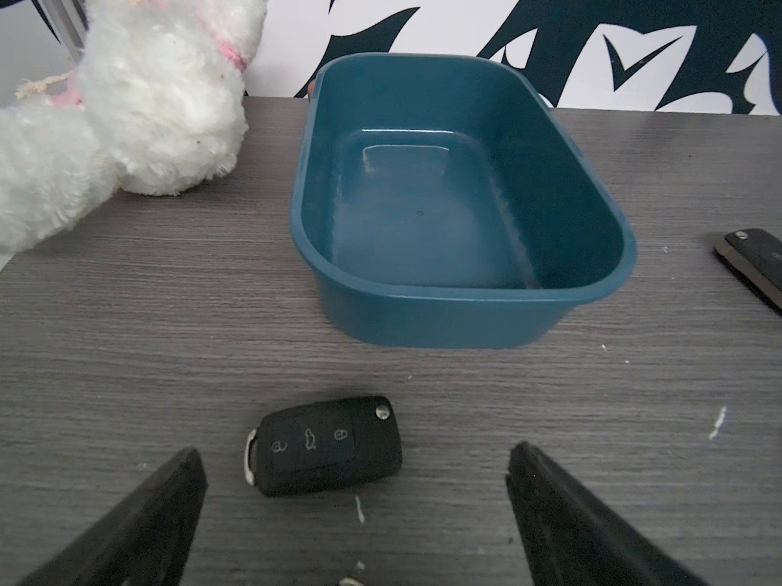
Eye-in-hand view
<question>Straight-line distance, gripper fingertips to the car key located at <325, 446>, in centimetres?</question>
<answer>5.2 cm</answer>
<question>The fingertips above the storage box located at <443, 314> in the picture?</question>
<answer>no</answer>
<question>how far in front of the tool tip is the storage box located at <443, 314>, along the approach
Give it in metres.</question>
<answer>0.066 m</answer>
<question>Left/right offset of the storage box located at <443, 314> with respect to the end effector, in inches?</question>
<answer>1.7 in to the right</answer>
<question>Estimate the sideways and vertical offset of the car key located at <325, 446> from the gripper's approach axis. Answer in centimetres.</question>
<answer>1.1 cm to the left, 3.6 cm down</answer>
